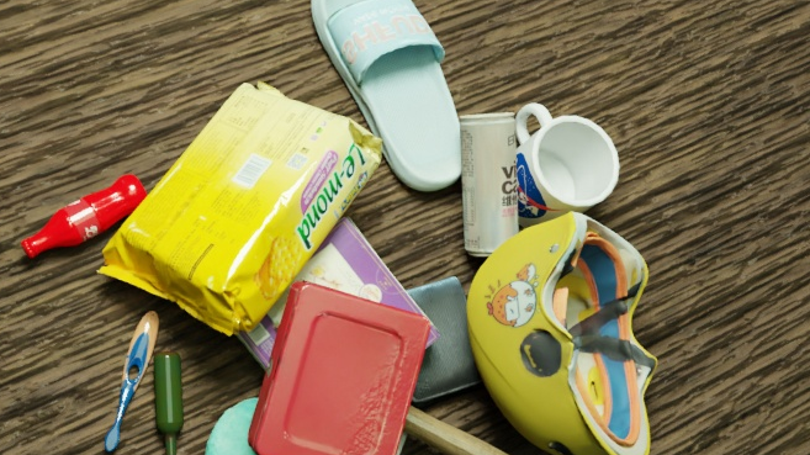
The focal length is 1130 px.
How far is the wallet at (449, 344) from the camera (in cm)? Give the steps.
Endpoints: (429, 282), (448, 395)
Physical size ≈ 11.0 cm
Apparent size = √((448 − 429)² + (395 − 282)²) = 115 px
Depth = focal length × physical size ÷ apparent size = 1130 × 11.0 ÷ 115 = 108.1 cm
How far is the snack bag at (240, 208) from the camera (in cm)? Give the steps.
Endpoints: (319, 107), (173, 302)
Physical size ≈ 21.8 cm
Apparent size = √((319 − 173)² + (302 − 107)²) = 244 px
Depth = focal length × physical size ÷ apparent size = 1130 × 21.8 ÷ 244 = 101.0 cm
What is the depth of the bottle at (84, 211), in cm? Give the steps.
Endpoints: (24, 251), (144, 188)
Physical size ≈ 12.3 cm
Apparent size = √((144 − 24)² + (251 − 188)²) = 136 px
Depth = focal length × physical size ÷ apparent size = 1130 × 12.3 ÷ 136 = 102.2 cm
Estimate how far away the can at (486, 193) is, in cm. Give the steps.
Endpoints: (487, 112), (491, 253)
Physical size ≈ 13.7 cm
Apparent size = √((491 − 487)² + (253 − 112)²) = 141 px
Depth = focal length × physical size ÷ apparent size = 1130 × 13.7 ÷ 141 = 109.8 cm
